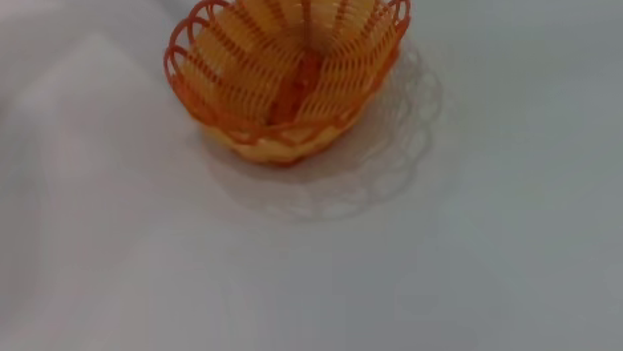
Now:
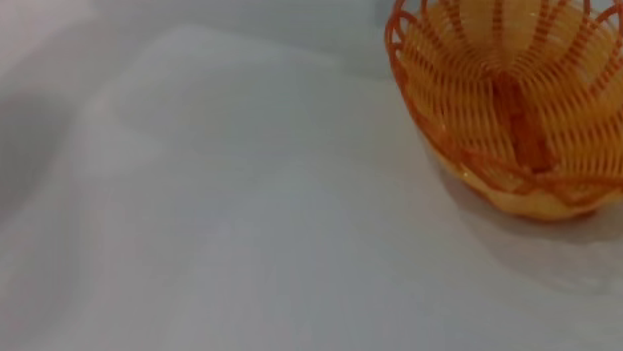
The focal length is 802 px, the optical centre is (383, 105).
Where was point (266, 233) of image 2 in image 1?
[221, 239]
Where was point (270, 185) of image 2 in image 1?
[226, 194]
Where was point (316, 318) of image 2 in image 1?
[267, 319]
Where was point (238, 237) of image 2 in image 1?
[194, 242]
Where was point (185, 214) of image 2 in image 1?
[143, 219]
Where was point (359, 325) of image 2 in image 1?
[307, 327]
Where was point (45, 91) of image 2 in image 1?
[6, 94]
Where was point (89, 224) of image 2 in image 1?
[48, 224]
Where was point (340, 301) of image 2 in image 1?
[290, 304]
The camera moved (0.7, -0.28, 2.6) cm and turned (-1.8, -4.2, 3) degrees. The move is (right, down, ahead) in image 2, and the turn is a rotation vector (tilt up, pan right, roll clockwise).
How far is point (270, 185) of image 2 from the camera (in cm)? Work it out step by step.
Match in image 1: (226, 194)
Lens distortion: small
Without the rotation = (226, 194) rotated by (1.8, 4.2, -3) degrees = (291, 174)
Shift in x = 291 - 270 = 21 px
Pixels from centre = 291 - 383 = -92 px
Depth = (focal length * move right - pixels from centre * move ahead) / shift = (802 * 0.7 - (-92) * 2.6) / 21 = (561.4 - (-239.2)) / 21 = 800.6 / 21 = 38.1 cm
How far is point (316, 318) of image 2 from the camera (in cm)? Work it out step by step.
Match in image 1: (267, 319)
Lens distortion: small
Without the rotation = (267, 319) rotated by (1.8, 4.2, -3) degrees = (338, 295)
Shift in y = 295 - 318 = -23 px
Pixels from centre = 295 - 105 = 190 px
Depth = (focal length * move down - pixels from centre * move ahead) / shift = (802 * (-0.28) - 190 * 2.6) / (-23) = (-224.56 - 494) / (-23) = -718.56 / (-23) = 31.2 cm
